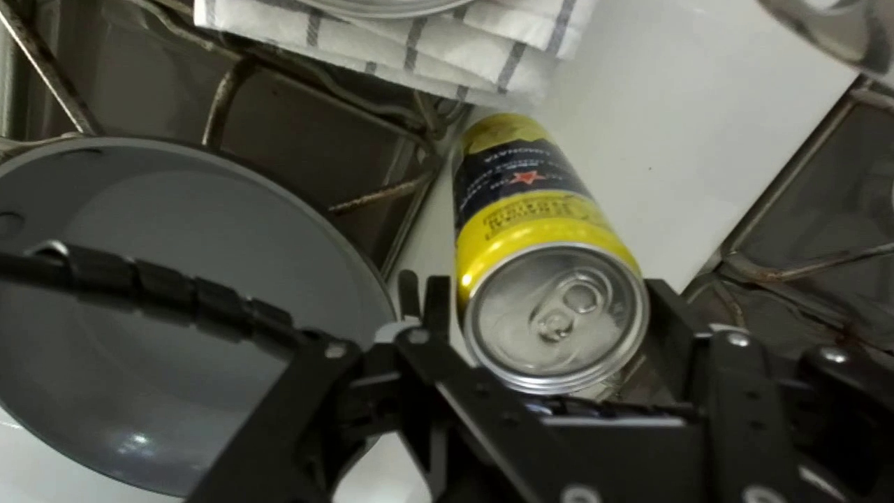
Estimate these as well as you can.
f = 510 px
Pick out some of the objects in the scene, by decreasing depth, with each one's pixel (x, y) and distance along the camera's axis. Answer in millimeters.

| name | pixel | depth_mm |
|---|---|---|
| metal stove grate | [809, 263] | 298 |
| gray frying pan | [139, 402] | 291 |
| metal stove grate | [418, 119] | 266 |
| white checkered towel | [505, 54] | 192 |

